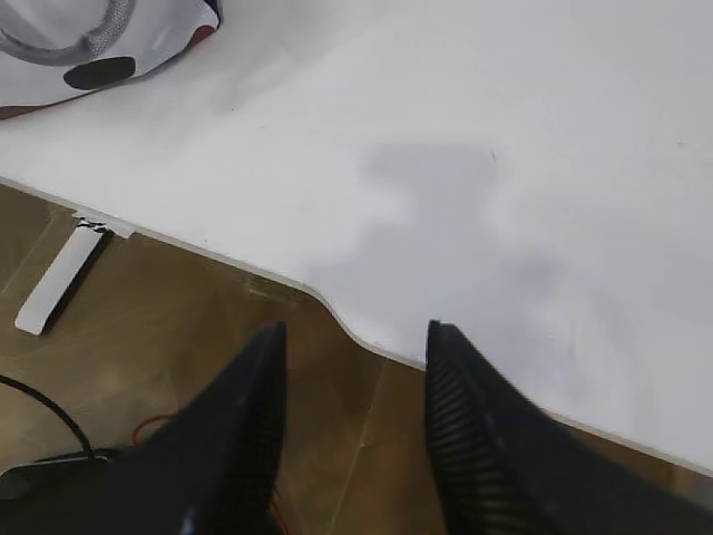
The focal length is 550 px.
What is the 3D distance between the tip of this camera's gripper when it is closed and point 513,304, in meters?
0.290

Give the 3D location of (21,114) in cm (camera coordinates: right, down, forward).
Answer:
(-27.8, -11.0, 45.4)

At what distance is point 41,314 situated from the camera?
117.3 cm

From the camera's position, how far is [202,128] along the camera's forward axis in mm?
452

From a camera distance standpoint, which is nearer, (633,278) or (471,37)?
(633,278)

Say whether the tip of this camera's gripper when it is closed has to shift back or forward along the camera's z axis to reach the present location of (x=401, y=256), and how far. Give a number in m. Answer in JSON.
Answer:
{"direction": "forward", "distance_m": 0.283}

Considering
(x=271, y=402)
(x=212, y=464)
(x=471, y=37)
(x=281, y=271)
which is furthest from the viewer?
(x=471, y=37)

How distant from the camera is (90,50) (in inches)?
14.92

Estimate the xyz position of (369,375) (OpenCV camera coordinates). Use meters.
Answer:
(0.022, 0.275, 1.177)

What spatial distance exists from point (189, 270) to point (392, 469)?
2.056 ft

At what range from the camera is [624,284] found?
15.64 inches

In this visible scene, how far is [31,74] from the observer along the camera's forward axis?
460 mm

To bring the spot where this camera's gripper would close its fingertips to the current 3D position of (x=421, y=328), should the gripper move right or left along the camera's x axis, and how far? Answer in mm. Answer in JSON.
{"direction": "right", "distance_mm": 45}

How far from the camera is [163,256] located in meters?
1.271

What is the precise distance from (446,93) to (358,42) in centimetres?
9.5

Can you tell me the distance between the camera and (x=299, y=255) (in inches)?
15.89

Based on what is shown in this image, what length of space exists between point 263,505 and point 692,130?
1.600 ft

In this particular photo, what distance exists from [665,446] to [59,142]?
0.492 meters

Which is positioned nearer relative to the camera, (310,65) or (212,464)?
(212,464)

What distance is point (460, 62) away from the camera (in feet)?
1.600

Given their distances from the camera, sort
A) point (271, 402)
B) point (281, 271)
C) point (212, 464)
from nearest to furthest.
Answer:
1. point (212, 464)
2. point (271, 402)
3. point (281, 271)

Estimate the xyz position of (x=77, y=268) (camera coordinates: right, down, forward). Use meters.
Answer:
(-0.624, 0.046, 1.221)

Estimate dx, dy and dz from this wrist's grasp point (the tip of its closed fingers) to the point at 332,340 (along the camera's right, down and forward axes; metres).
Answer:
(-0.057, 0.180, 1.084)

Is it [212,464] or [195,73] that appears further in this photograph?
[195,73]

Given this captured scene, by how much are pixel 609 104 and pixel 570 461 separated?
1.529 feet

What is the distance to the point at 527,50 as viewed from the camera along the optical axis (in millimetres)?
495

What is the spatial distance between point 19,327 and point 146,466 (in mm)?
1319
